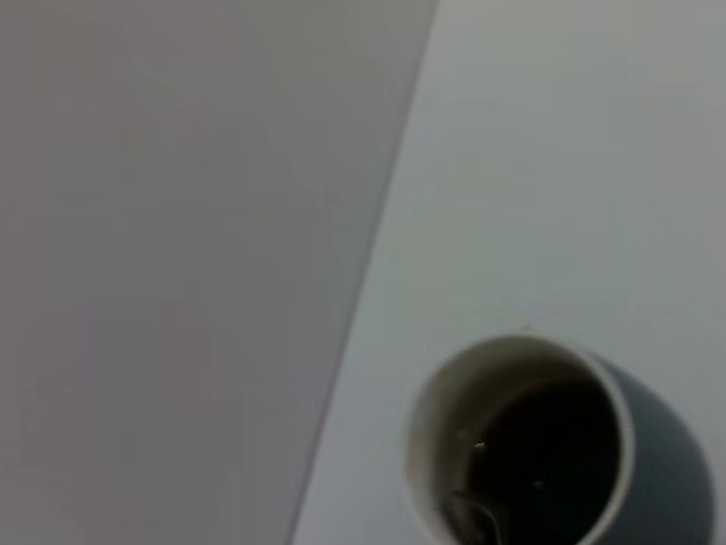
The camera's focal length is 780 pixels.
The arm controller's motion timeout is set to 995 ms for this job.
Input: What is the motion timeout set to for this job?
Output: The motion timeout is set to 995 ms.
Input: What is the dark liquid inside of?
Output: The dark liquid is inside the cup.
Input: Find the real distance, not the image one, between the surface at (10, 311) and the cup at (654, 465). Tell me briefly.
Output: Close to 24.1 centimetres.
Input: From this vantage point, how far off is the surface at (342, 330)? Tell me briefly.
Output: 42.4 centimetres from the camera.
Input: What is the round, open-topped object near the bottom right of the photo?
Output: A cup or mug
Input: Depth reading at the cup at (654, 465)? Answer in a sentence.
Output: I'd estimate 29.3 centimetres.
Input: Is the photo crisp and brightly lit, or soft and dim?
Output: The photo is soft and rather dim.
